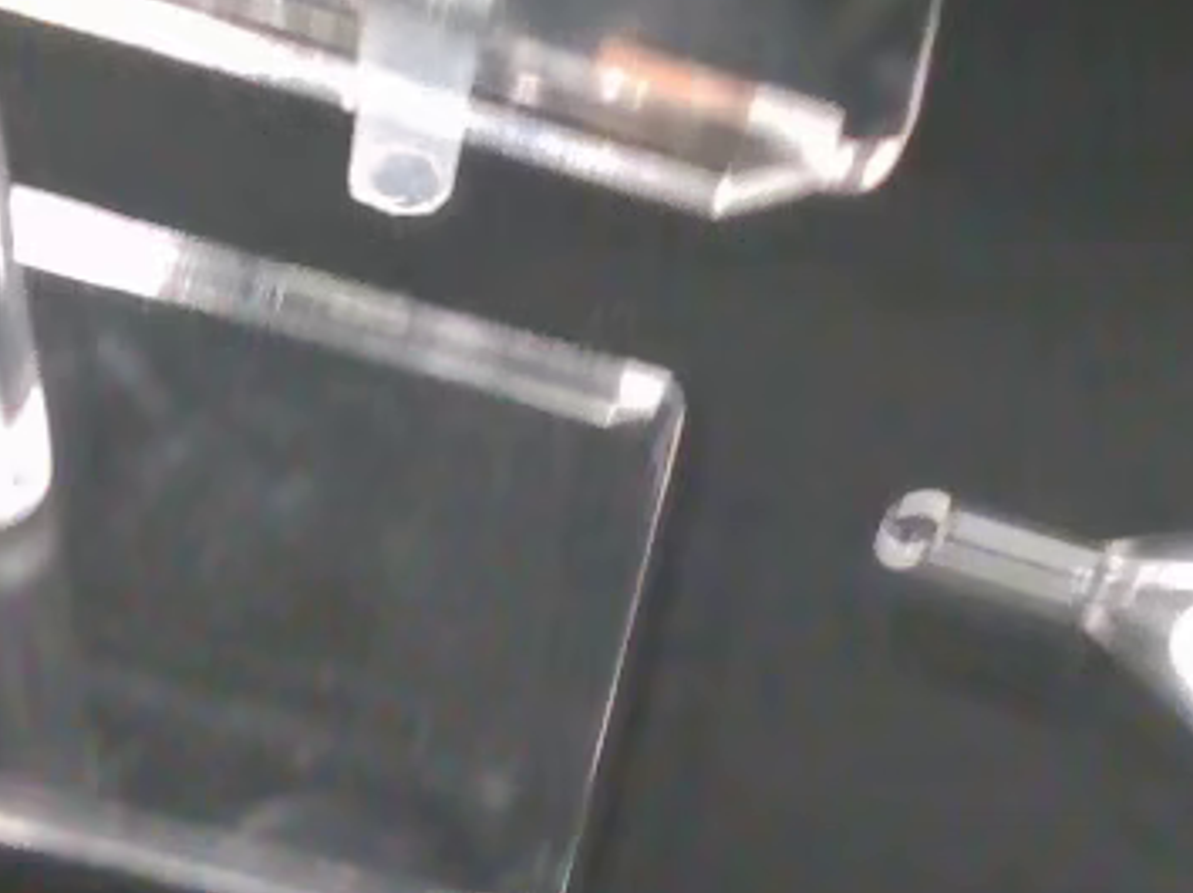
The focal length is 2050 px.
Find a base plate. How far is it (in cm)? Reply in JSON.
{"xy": [291, 658], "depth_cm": 31.3}
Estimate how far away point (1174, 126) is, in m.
0.41
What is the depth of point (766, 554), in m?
0.34
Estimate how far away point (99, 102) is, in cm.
35.7
